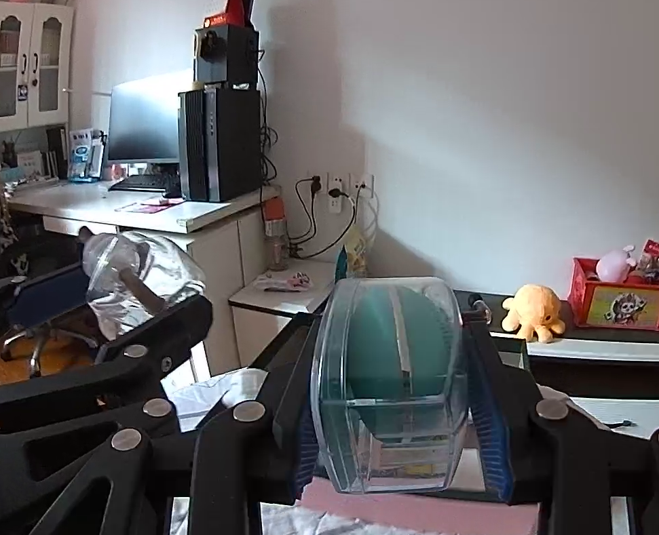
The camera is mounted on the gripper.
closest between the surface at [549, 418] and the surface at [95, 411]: surface at [549, 418]
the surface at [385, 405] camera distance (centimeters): 9.6
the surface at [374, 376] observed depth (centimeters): 10.0
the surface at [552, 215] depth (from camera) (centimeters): 121.4
